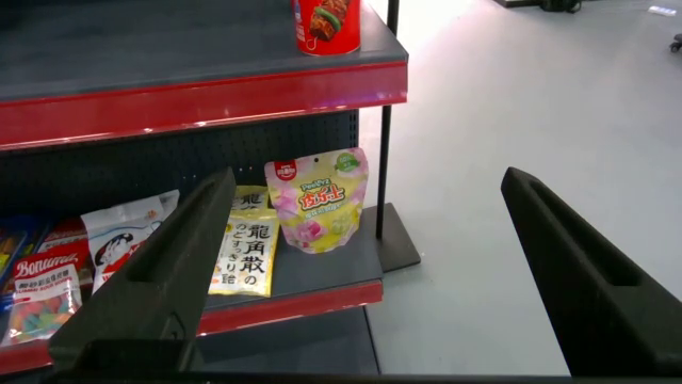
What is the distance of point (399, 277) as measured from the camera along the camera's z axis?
4.145 ft

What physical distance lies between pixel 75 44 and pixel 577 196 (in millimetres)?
1761

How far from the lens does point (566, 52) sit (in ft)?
8.06

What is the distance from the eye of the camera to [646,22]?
9.250ft

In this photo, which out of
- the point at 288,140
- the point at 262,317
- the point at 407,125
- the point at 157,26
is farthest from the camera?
the point at 407,125

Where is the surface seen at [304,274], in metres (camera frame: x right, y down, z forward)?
(-0.066, 0.157, 0.678)

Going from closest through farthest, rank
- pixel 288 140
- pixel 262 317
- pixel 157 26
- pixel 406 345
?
1. pixel 157 26
2. pixel 262 317
3. pixel 288 140
4. pixel 406 345

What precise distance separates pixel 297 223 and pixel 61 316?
0.43 m

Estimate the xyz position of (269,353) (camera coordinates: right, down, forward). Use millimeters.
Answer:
(-191, 441, 970)

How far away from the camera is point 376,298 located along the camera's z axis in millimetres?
680

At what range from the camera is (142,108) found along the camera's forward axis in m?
0.32

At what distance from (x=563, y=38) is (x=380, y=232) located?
237.6 centimetres

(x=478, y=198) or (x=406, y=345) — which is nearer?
(x=406, y=345)

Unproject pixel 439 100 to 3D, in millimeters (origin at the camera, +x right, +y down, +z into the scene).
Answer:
(587, -536, 2057)

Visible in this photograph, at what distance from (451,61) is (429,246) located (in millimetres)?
1549

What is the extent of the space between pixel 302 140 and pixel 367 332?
0.58 m

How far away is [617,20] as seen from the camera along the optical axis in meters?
2.85

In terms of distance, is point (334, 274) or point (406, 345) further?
point (406, 345)

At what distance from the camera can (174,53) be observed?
369 millimetres

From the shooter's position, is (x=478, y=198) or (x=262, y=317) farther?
(x=478, y=198)

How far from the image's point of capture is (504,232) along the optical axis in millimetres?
1402

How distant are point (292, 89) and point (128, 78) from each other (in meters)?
0.15

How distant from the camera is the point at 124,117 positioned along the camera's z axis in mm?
324
